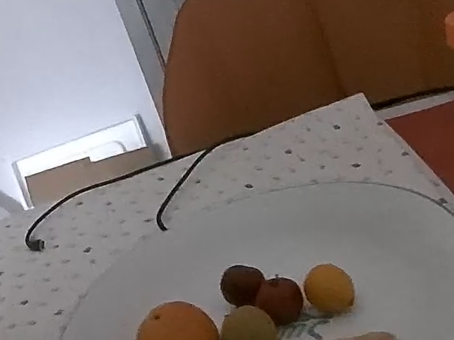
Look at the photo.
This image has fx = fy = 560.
### Hit the small yellow-orange fruit located at (328,286) sideways toward the nearest side edge of the frame. Which way is that, right or left?
right

### To help a person at the camera spot the small yellow-orange fruit located at (328,286), should I tell them it's left or right of the greenish fruit located at (249,331)?
right

